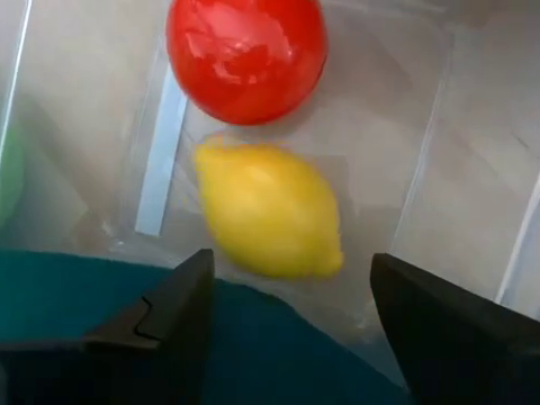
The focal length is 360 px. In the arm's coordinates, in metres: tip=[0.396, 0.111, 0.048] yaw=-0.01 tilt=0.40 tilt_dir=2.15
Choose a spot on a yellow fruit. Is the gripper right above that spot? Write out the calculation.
Yellow fruit: pixel (268, 221)
Spot straight below the gripper: (300, 260)
Error right in the image ≈ -0.011 m
Error up in the image ≈ 0.014 m
Image right, in the arm's axes = (cos(yaw), sin(yaw)) = (cos(-0.01), sin(-0.01)) = (1.000, -0.010)
Image up, in the arm's axes = (-sin(yaw), cos(yaw)) = (0.010, 1.000)
Move = error right × image right + error up × image up = -0.011 × (1.000, -0.010) + 0.014 × (0.010, 1.000) = (-0.011, 0.014) m
Target = tip + move = (0.396, 0.111) + (-0.011, 0.014) = (0.385, 0.125) m
Distance to move = √((-0.011)² + 0.014²) = 0.018 m
Lined up (within 0.02 m)? 0.018 < 0.02, so yes
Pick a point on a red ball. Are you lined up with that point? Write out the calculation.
Red ball: pixel (244, 56)
Spot straight below the gripper: (300, 260)
Error right in the image ≈ -0.016 m
Error up in the image ≈ 0.065 m
Image right, in the arm's axes = (cos(yaw), sin(yaw)) = (cos(-0.01), sin(-0.01)) = (1.000, -0.010)
Image up, in the arm's axes = (-sin(yaw), cos(yaw)) = (0.010, 1.000)
Move = error right × image right + error up × image up = -0.016 × (1.000, -0.010) + 0.065 × (0.010, 1.000) = (-0.015, 0.065) m
Target = tip + move = (0.396, 0.111) + (-0.015, 0.065) = (0.381, 0.176) m
Distance to move = √((-0.015)² + 0.065²) = 0.067 m
Lined up (within 0.02 m)? 0.067 ≥ 0.02, so no
